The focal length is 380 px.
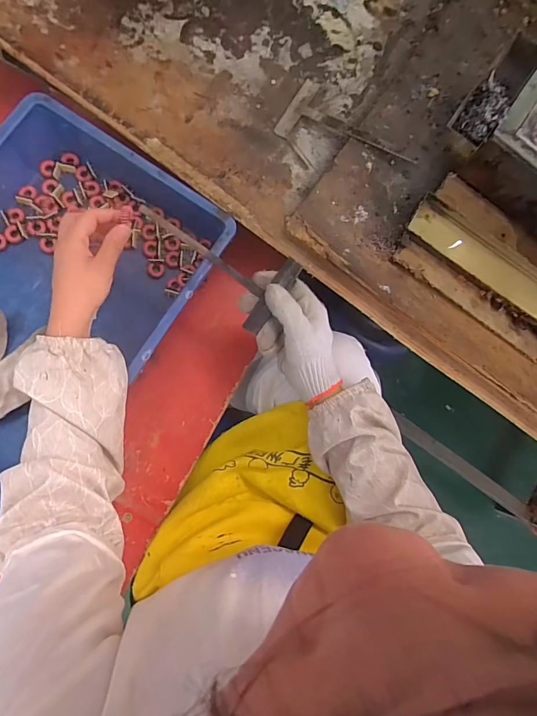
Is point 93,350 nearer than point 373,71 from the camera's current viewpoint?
Yes

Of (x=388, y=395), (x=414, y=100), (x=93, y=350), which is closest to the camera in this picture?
(x=93, y=350)

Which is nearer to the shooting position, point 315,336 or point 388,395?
point 315,336

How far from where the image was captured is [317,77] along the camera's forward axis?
0.512 meters

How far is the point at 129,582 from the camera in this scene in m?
0.476

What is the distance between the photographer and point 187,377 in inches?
20.53

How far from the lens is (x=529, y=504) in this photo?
1.200 m

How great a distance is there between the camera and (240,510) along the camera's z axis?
47.6cm

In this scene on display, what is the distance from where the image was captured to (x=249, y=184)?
1.563ft

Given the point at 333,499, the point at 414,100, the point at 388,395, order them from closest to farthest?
1. the point at 333,499
2. the point at 414,100
3. the point at 388,395

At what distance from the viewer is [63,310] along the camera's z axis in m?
0.386

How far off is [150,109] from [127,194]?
0.354 ft

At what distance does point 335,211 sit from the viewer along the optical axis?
1.535 feet

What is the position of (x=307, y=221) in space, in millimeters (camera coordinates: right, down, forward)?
(46, -163, 461)

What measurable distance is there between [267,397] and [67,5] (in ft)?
1.779

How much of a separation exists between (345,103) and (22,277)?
482 mm

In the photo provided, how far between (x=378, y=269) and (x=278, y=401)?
0.207m

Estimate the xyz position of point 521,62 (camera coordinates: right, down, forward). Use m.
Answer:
(0.297, -0.347, 0.452)

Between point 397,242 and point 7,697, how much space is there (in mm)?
501

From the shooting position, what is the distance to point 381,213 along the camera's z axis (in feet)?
1.569

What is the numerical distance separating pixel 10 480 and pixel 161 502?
191mm

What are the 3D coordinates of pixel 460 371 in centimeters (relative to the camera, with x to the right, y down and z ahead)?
(24.4, 1.7, 49.0)
